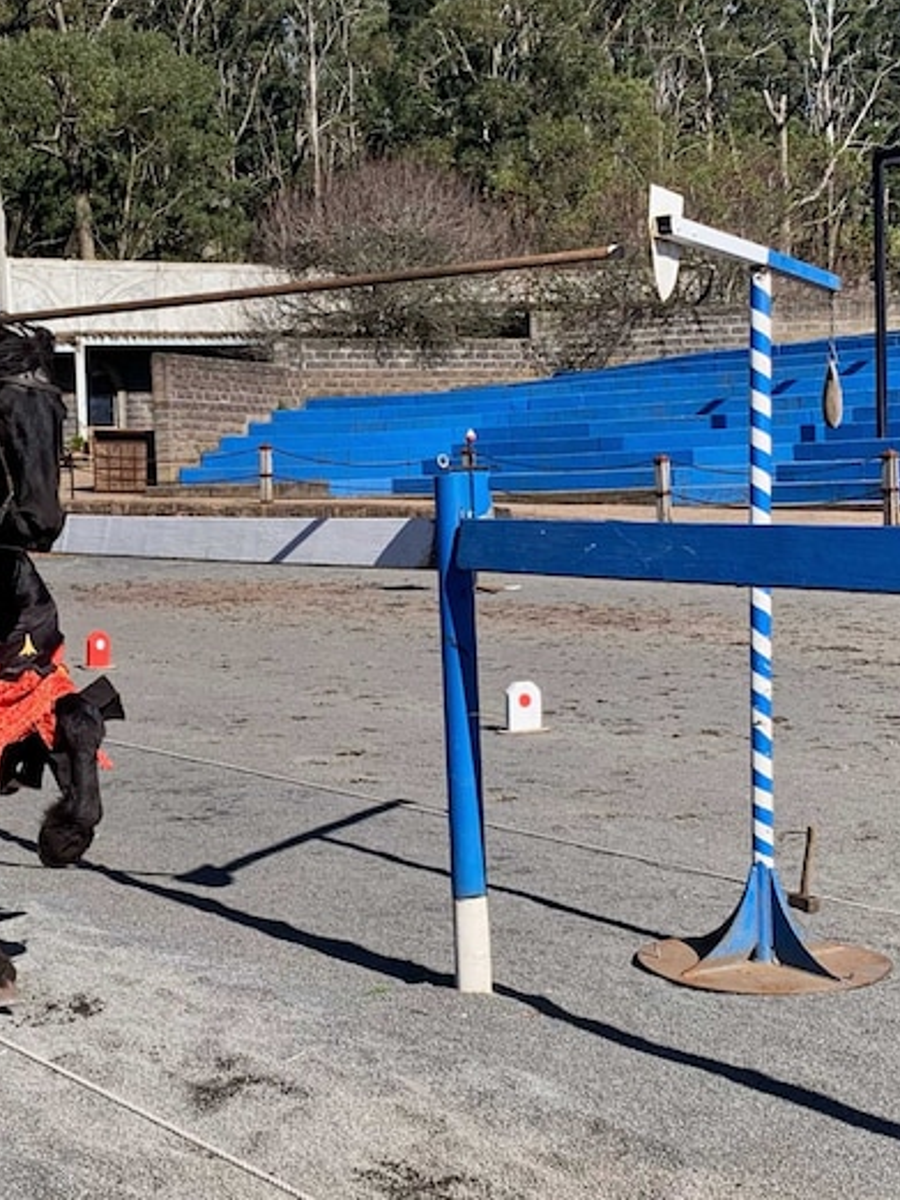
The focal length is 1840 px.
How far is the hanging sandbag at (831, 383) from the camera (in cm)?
816.4
